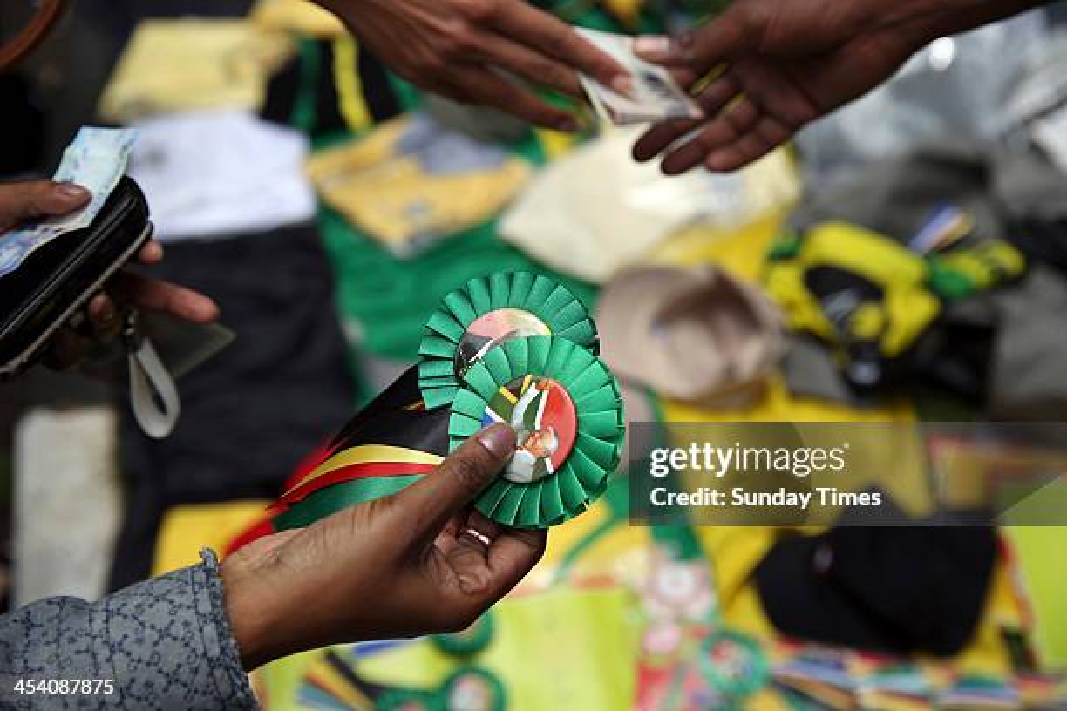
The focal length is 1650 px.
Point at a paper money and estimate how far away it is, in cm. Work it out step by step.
Position in the image: (644, 91)
Opposite edges: (577, 30), (700, 117)
Apparent size = √((700 - 577)² + (117 - 30)²) = 151 px
Actual size ≈ 7.9 cm
Depth = focal length · actual size / apparent size = 1650 · 7.9 / 151 = 86.3 cm
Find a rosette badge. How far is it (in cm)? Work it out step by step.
Position in the image: (475, 391)
Opposite edges: (276, 506), (597, 359)
Apparent size = √((597 - 276)² + (506 - 359)²) = 353 px
Actual size ≈ 14.6 cm
Depth = focal length · actual size / apparent size = 1650 · 14.6 / 353 = 68.2 cm
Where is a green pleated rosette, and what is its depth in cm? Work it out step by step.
Position in the image: (583, 440)
Opposite edges: (534, 337), (557, 523)
Apparent size = √((557 - 534)² + (523 - 337)²) = 187 px
Actual size ≈ 7.7 cm
Depth = focal length · actual size / apparent size = 1650 · 7.7 / 187 = 67.9 cm
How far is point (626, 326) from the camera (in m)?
1.174
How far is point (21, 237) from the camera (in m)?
0.727
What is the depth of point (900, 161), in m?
1.249
